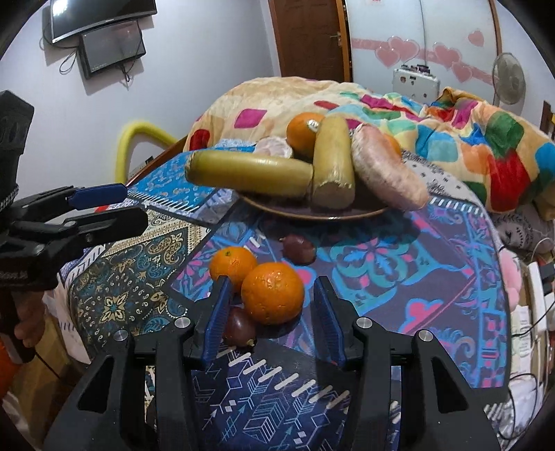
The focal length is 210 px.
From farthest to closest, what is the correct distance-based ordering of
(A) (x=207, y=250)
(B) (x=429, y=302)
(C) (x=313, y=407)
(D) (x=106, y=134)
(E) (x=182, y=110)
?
(E) (x=182, y=110), (D) (x=106, y=134), (A) (x=207, y=250), (B) (x=429, y=302), (C) (x=313, y=407)

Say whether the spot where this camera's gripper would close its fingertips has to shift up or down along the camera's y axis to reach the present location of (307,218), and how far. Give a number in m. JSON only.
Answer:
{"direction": "up", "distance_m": 0.045}

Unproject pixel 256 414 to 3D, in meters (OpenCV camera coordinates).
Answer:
(-0.007, 0.096, 0.081)

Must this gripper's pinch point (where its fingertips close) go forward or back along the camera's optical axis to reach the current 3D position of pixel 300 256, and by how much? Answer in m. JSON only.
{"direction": "forward", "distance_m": 0.021}

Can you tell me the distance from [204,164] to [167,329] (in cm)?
14.2

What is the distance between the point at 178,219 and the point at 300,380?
0.194 metres

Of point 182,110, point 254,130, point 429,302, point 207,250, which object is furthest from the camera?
point 182,110

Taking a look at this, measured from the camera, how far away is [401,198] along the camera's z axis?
13.5cm

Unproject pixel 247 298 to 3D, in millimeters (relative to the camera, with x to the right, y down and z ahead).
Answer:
(-13, 36, 109)

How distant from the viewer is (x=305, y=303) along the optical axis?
12.9cm

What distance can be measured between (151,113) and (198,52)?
68.2cm

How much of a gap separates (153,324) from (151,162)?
2.099 feet

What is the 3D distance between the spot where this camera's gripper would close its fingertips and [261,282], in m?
0.024

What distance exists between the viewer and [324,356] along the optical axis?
0.102 m

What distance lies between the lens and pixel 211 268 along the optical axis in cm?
13.5

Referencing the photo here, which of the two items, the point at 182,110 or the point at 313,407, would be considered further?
the point at 182,110

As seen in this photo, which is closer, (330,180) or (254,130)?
(330,180)

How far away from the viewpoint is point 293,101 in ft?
1.901

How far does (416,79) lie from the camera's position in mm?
954

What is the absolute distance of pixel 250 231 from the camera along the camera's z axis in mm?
187

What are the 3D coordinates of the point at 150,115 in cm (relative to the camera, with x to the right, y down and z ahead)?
(-76.3, -72.2, 105.6)

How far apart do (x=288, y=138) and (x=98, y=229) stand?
233 mm

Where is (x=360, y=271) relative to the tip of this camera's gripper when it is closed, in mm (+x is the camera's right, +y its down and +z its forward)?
(62, -7, 11)

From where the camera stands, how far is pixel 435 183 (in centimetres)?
19.3

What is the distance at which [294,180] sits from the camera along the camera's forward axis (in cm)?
17.4

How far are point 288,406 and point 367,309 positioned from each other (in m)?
0.075

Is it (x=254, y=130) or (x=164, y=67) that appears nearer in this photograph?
(x=254, y=130)
